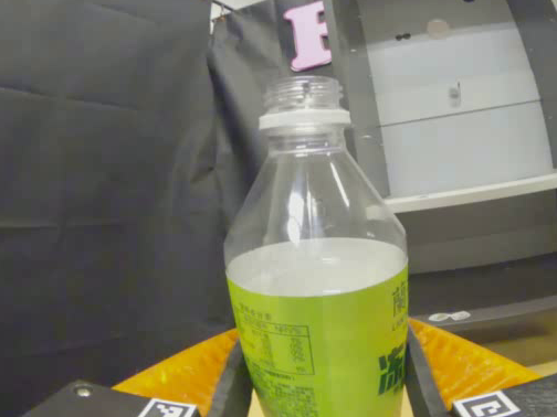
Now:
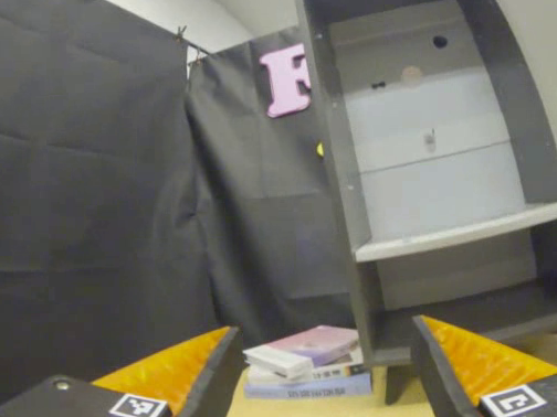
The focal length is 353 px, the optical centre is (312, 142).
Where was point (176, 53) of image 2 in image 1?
[199, 9]
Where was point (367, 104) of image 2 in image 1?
[390, 54]
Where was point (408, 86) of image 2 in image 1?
[434, 38]
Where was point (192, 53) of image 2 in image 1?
[216, 10]
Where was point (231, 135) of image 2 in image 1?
[253, 88]
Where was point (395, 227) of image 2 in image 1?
[413, 183]
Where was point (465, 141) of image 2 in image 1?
[492, 98]
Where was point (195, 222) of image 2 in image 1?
[212, 176]
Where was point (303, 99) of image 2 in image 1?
[327, 53]
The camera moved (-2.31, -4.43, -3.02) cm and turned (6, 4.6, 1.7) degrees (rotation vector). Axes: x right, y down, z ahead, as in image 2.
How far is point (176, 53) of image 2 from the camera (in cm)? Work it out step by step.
Same point in image 1: (199, 9)
Lens distortion: too large to triangulate
Estimated depth ≈ 158.5 cm
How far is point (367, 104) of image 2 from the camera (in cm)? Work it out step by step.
Same point in image 1: (390, 54)
Lens distortion: too large to triangulate
Estimated depth ≈ 86.6 cm
